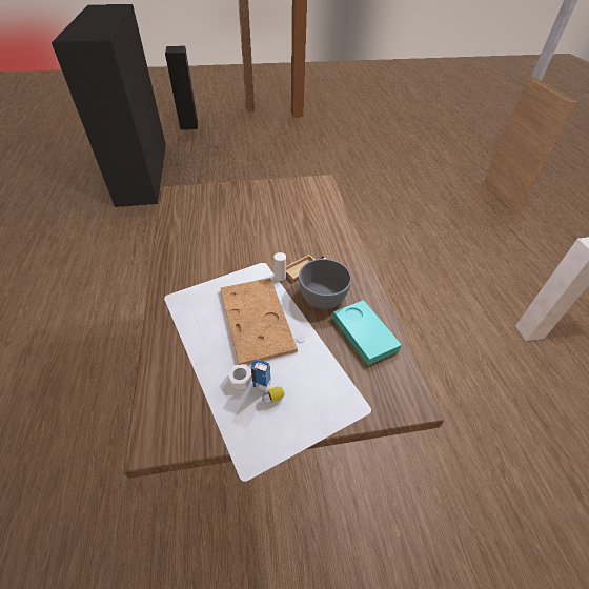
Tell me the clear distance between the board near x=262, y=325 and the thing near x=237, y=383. 1 centimeter
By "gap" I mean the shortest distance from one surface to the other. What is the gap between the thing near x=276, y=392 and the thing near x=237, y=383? 4 centimeters
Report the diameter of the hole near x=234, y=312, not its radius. 2 centimeters
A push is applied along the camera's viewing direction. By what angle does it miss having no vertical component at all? 47 degrees
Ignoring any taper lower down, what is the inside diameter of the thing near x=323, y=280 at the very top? 11 centimeters
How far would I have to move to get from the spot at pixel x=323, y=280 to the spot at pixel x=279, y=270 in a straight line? 11 centimeters
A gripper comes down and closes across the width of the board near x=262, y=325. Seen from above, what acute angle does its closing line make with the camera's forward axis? 73 degrees
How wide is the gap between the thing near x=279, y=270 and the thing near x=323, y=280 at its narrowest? 4 centimeters
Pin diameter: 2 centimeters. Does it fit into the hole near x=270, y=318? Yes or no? yes
